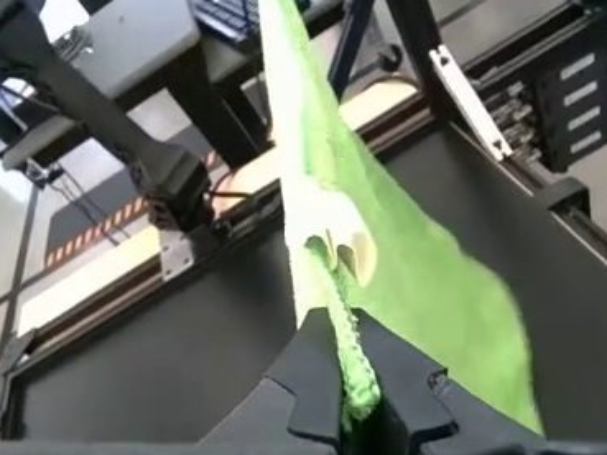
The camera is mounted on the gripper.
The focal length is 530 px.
- Am I right that the spot at pixel [313, 347] is closer to the camera than the spot at pixel [199, 91], or not?
- yes
- Am I right that the spot at pixel [433, 150] is closer to the camera than the spot at pixel [9, 299], or not?
- yes
- Am I right that the spot at pixel [458, 20] is closer to the camera than the spot at pixel [53, 128], or not?
- no
